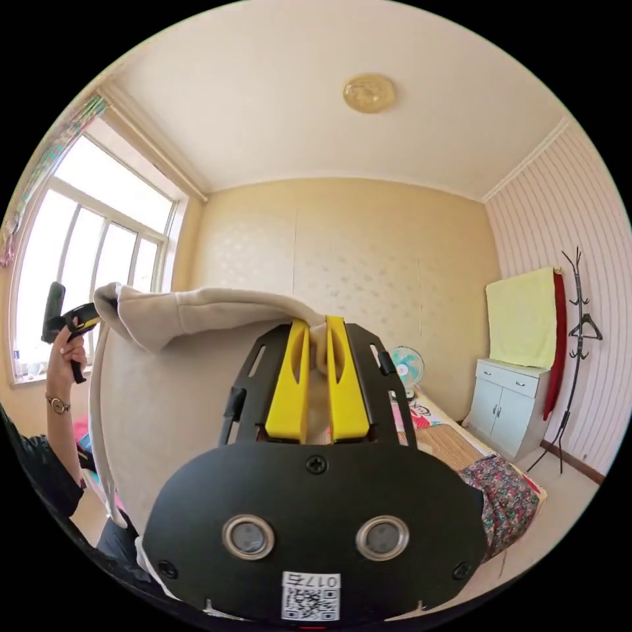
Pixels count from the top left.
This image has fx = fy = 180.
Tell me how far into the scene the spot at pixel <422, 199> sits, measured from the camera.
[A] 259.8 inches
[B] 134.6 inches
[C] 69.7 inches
C

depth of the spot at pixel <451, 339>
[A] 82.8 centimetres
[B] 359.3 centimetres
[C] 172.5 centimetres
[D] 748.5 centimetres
C

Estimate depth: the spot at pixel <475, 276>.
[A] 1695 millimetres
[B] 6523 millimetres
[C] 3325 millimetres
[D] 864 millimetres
A

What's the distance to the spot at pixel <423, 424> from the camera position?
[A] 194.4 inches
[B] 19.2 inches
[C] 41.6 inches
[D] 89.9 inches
C

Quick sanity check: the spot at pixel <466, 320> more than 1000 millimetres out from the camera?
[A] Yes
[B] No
A

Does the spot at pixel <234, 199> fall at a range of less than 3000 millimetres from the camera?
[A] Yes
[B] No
A

